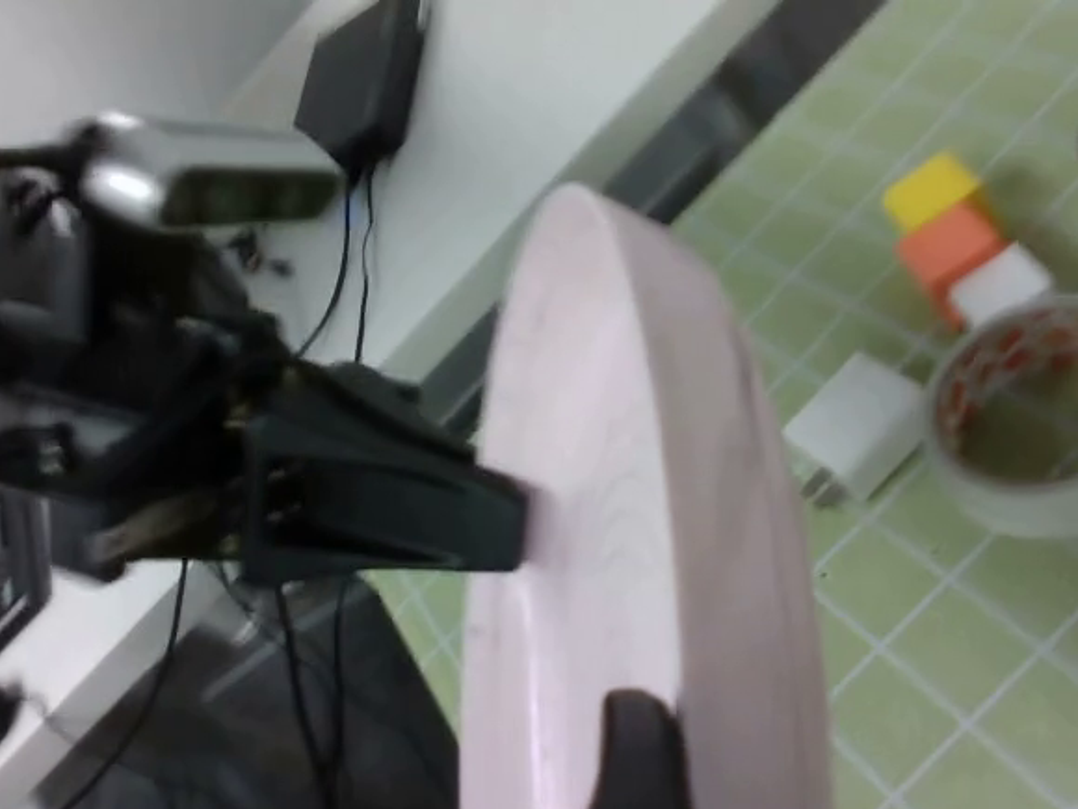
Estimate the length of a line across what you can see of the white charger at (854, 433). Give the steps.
Physical size ≈ 4.7 cm
Endpoints: (815, 396), (894, 471)
Size in the image = √((894 - 815)² + (471 - 396)²) = 109 px
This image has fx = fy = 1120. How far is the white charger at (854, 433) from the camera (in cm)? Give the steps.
Depth = focal length · physical size / size in the image = 1120 · 4.7 / 109 = 48.3 cm
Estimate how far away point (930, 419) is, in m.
0.453
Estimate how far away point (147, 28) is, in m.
1.234
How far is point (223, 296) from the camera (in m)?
0.316
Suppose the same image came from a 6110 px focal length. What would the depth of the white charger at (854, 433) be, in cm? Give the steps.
Depth = focal length · physical size / size in the image = 6110 · 4.7 / 109 = 263.5 cm
